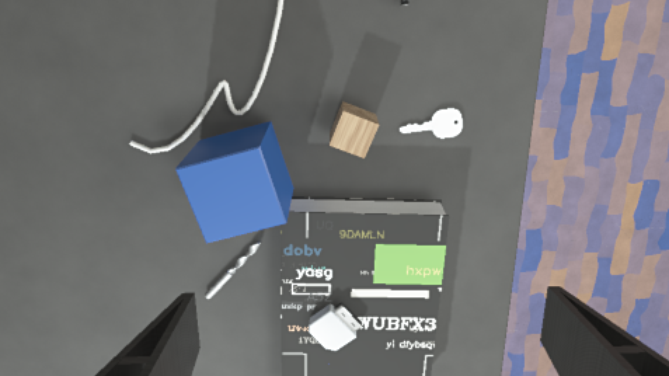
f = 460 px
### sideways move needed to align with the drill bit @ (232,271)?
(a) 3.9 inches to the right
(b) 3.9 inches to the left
(b) 3.9 inches to the left

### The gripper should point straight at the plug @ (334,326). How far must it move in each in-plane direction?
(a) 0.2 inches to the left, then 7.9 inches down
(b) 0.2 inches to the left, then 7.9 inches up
(a) 0.2 inches to the left, then 7.9 inches down

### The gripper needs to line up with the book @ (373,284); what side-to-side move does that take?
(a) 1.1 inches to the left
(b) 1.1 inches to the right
(b) 1.1 inches to the right

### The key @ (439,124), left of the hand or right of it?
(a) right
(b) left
(a) right

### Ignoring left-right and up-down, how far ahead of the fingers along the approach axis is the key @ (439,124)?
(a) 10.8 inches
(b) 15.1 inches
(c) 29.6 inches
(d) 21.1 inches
(a) 10.8 inches

